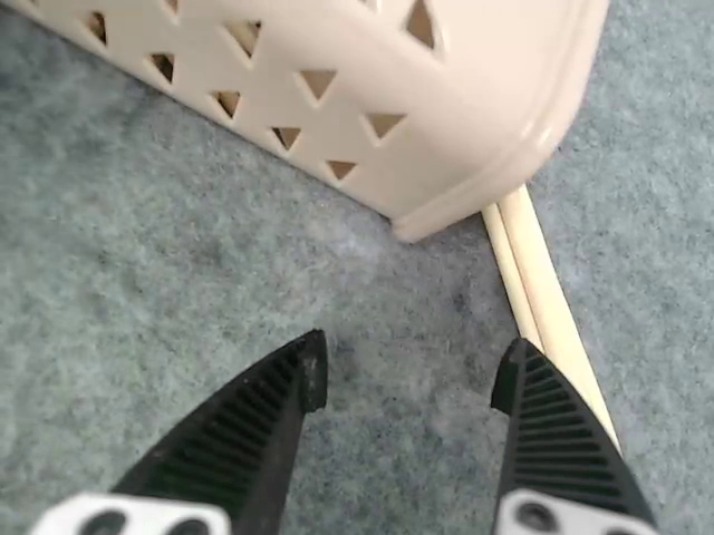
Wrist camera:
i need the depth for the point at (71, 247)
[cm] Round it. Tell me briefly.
The camera sees the point at (71, 247) at a depth of 13 centimetres.
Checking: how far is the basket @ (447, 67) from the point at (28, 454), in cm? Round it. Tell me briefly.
The 3D distance between the basket @ (447, 67) and the point at (28, 454) comes to 13 centimetres.
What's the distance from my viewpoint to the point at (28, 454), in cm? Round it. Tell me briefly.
Measured from the camera, the point at (28, 454) is 12 centimetres away.
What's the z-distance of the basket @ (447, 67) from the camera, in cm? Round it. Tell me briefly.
In this image, the depth of the basket @ (447, 67) is roughly 10 centimetres.
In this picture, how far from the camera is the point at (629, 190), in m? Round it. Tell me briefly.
The estimated depth of the point at (629, 190) from the camera is 0.20 metres.
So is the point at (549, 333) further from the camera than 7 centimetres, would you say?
Yes.
